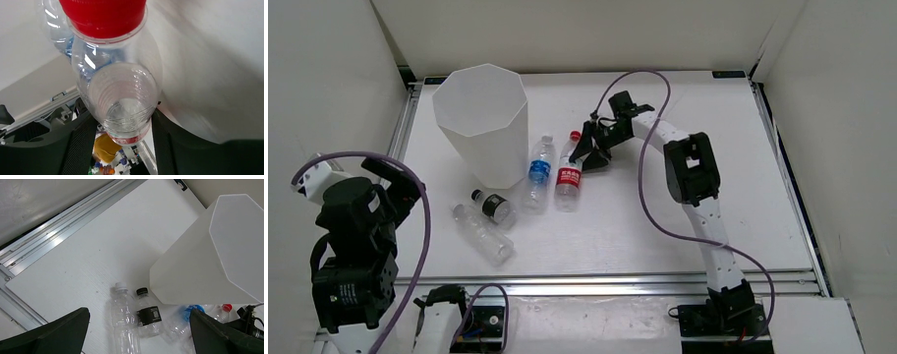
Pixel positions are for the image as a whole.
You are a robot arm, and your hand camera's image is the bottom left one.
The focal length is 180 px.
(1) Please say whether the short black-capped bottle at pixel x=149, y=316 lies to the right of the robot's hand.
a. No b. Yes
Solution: b. Yes
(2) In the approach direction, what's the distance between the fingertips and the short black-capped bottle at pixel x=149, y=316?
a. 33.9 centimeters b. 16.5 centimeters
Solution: b. 16.5 centimeters
